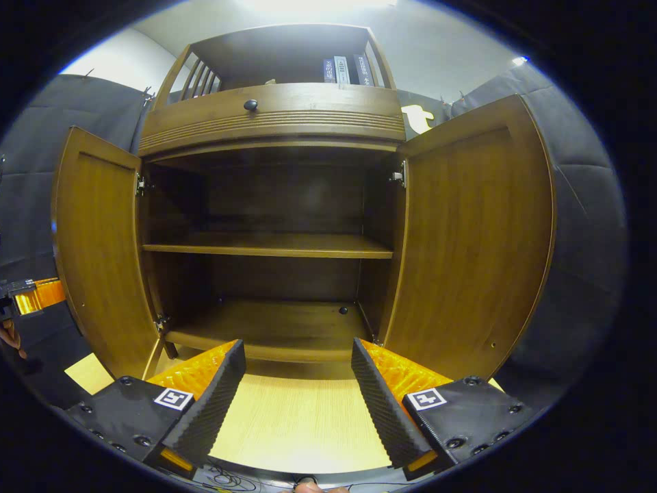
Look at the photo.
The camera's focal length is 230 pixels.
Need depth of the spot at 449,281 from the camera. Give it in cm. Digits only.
23.2
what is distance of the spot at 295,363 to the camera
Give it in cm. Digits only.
53.6
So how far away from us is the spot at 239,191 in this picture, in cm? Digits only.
64.5
